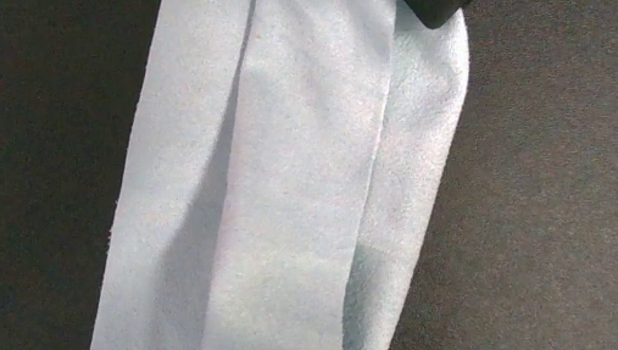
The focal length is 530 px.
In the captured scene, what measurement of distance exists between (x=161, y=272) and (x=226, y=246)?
0.054 feet

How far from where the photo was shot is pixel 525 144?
101mm

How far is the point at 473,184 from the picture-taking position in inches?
3.99

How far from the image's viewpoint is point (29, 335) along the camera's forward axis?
10.6 cm

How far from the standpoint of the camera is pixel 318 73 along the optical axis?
92 millimetres

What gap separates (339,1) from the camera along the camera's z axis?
9.2 cm

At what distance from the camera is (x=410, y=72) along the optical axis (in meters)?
0.094

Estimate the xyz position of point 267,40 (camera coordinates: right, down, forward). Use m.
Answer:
(-0.008, -0.024, 0.093)

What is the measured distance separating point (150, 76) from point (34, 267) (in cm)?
4.5

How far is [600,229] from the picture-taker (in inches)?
3.97

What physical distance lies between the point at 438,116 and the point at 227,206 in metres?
0.041

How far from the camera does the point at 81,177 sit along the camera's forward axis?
0.103 meters

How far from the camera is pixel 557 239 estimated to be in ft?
0.332

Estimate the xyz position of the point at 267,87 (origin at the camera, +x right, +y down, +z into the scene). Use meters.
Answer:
(-0.008, -0.015, 0.093)

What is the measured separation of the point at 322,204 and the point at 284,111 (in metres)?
0.017

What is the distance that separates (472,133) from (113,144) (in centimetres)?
6.9

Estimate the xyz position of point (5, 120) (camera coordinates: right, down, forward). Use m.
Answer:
(-0.061, -0.011, 0.103)

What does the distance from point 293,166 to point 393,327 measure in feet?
0.117
